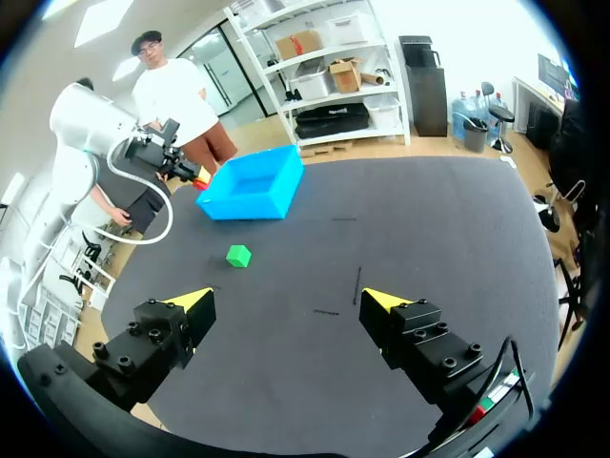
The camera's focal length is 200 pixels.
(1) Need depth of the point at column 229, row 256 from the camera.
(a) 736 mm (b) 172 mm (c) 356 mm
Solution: c
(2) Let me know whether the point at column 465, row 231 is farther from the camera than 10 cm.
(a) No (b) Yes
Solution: b
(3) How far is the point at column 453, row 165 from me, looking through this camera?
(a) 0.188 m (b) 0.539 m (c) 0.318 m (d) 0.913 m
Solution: c
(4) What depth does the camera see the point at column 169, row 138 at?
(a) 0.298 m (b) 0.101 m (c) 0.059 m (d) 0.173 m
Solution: a
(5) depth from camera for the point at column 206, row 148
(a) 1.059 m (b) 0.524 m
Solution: a
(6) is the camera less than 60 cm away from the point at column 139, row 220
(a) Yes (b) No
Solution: b
